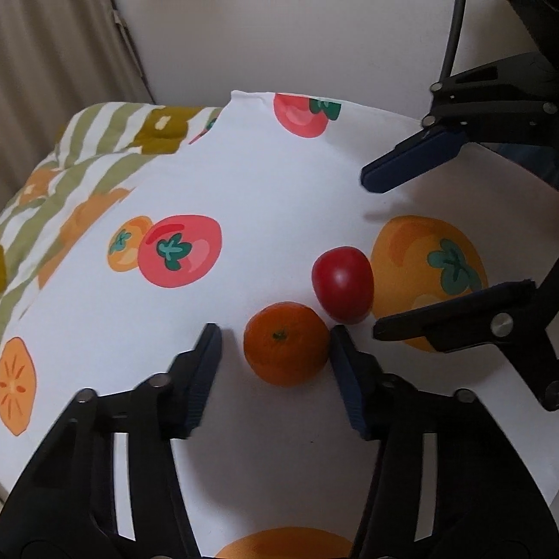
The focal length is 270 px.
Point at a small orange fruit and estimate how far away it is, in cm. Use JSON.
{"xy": [286, 336], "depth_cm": 9.7}
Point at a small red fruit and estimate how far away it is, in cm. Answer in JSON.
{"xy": [341, 274], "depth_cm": 11.6}
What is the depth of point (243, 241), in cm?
16.2
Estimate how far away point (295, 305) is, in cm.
11.0
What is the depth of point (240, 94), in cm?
23.1
